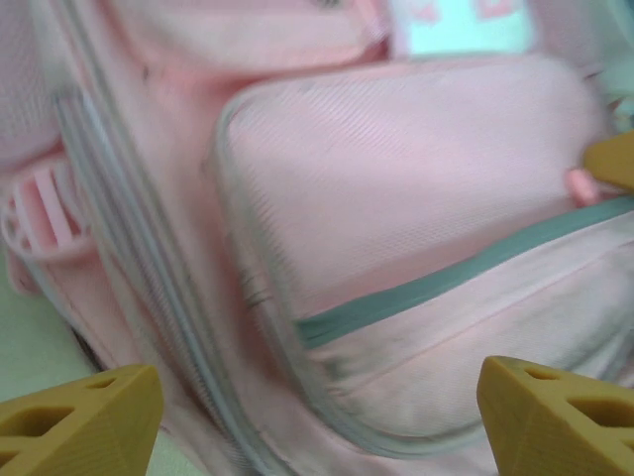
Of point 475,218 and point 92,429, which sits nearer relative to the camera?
point 92,429

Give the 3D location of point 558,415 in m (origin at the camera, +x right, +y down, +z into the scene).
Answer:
(0.041, 0.030, 0.065)

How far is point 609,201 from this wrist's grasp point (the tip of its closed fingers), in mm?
179

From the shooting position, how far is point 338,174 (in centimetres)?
14.2

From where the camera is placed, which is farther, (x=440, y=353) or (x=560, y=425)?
(x=440, y=353)

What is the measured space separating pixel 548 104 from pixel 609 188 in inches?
2.10

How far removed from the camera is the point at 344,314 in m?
0.123

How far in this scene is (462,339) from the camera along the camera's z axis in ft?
0.460

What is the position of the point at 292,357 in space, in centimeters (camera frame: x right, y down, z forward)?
(-0.6, 3.7, 12.0)

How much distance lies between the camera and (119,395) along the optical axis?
0.077 m

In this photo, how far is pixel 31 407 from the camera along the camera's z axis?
0.236 feet

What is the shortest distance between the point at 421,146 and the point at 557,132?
0.094 metres

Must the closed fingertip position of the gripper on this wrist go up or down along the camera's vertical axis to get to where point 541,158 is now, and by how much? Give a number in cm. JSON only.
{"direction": "up", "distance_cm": 7.4}

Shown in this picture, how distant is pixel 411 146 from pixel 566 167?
96mm

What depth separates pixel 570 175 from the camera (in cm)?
19.4

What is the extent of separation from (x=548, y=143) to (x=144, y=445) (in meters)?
0.215

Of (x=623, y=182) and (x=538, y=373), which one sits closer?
(x=538, y=373)

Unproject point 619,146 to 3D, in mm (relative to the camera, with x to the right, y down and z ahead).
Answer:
(146, -44, 184)

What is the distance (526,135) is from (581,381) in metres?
0.151

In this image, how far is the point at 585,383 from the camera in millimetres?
75

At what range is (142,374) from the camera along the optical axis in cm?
8.6

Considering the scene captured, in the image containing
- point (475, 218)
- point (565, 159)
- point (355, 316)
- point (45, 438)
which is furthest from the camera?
point (565, 159)

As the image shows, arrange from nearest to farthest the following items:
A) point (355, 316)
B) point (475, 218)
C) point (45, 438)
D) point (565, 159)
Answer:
point (45, 438) < point (355, 316) < point (475, 218) < point (565, 159)

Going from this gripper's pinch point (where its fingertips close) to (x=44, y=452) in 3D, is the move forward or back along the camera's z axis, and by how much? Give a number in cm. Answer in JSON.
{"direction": "back", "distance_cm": 3.5}

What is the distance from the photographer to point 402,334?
5.08 inches

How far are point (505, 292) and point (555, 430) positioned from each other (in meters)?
0.091

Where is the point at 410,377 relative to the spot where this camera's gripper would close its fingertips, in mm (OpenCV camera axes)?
(31, 12, 37)
